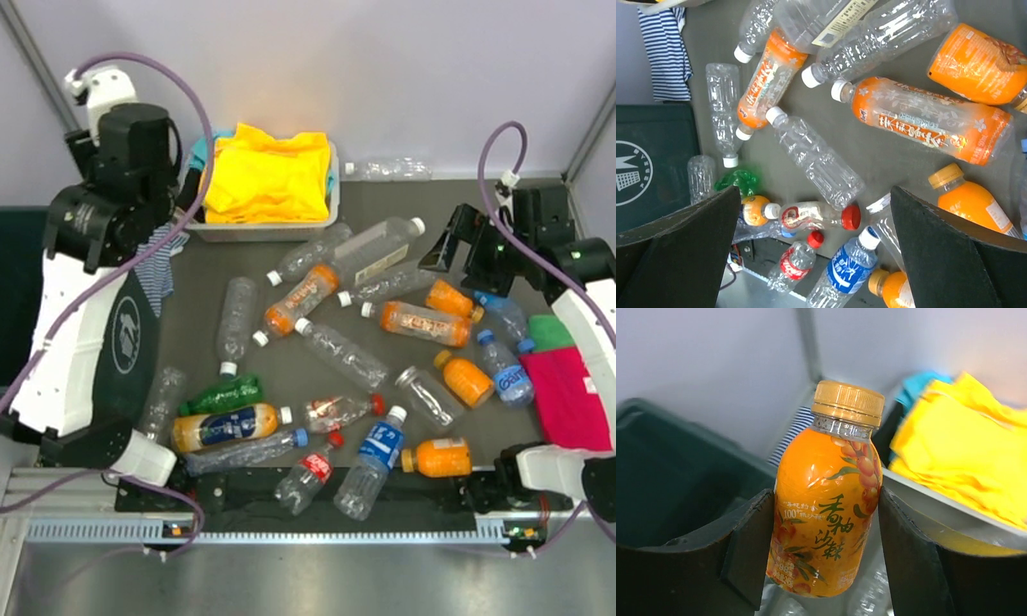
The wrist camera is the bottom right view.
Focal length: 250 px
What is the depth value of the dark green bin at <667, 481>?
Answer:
0.423 metres.
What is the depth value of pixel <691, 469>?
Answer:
0.454 metres.
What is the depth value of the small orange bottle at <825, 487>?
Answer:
0.117 metres.
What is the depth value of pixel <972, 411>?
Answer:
0.526 metres.
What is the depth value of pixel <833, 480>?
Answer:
0.117 metres.
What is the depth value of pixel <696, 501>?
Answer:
0.507 metres.
